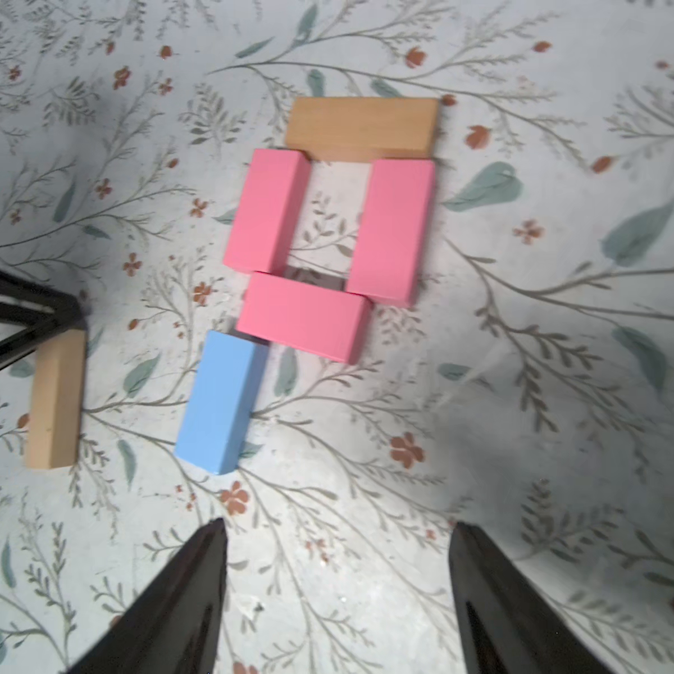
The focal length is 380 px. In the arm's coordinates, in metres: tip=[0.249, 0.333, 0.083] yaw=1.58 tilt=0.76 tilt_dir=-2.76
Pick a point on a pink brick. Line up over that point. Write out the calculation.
Pink brick: at (315, 319)
Going straight down, the gripper lands at: (398, 498)
Offset right in the picture: about -0.033 m
Offset up in the picture: about 0.072 m
Picture right, in the arm's axes = (cos(yaw), sin(yaw)) = (cos(1.58), sin(1.58)) = (-0.009, 1.000)
Picture up, in the arm's axes = (-sin(yaw), cos(yaw)) = (-1.000, -0.009)
Move = offset right * picture right + offset up * picture up = -0.033 * (-0.009, 1.000) + 0.072 * (-1.000, -0.009) = (-0.072, -0.034) m
New position = tip + move = (0.249, 0.333) + (-0.072, -0.034) = (0.177, 0.299) m
Distance to move = sqrt((-0.072)^2 + (-0.034)^2) = 0.080 m
Lined up before the move (within 0.02 m)? 0.080 >= 0.02, so no
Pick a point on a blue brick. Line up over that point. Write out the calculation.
Blue brick: at (233, 359)
Going straight down, the gripper lands at: (398, 498)
Offset right in the picture: about -0.076 m
Offset up in the picture: about 0.058 m
Picture right, in the arm's axes = (cos(yaw), sin(yaw)) = (cos(1.58), sin(1.58)) = (-0.009, 1.000)
Picture up, in the arm's axes = (-sin(yaw), cos(yaw)) = (-1.000, -0.009)
Move = offset right * picture right + offset up * picture up = -0.076 * (-0.009, 1.000) + 0.058 * (-1.000, -0.009) = (-0.057, -0.077) m
New position = tip + move = (0.249, 0.333) + (-0.057, -0.077) = (0.192, 0.256) m
Distance to move = sqrt((-0.057)^2 + (-0.077)^2) = 0.096 m
Lined up before the move (within 0.02 m)? 0.096 >= 0.02, so no
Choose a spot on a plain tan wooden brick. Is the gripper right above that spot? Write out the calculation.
Plain tan wooden brick: at (61, 354)
Going straight down, the gripper lands at: (398, 498)
Offset right in the picture: about -0.194 m
Offset up in the picture: about 0.065 m
Picture right, in the arm's axes = (cos(yaw), sin(yaw)) = (cos(1.58), sin(1.58)) = (-0.009, 1.000)
Picture up, in the arm's axes = (-sin(yaw), cos(yaw)) = (-1.000, -0.009)
Move = offset right * picture right + offset up * picture up = -0.194 * (-0.009, 1.000) + 0.065 * (-1.000, -0.009) = (-0.063, -0.195) m
New position = tip + move = (0.249, 0.333) + (-0.063, -0.195) = (0.186, 0.138) m
Distance to move = sqrt((-0.063)^2 + (-0.195)^2) = 0.205 m
Lined up (within 0.02 m)? 0.205 >= 0.02, so no
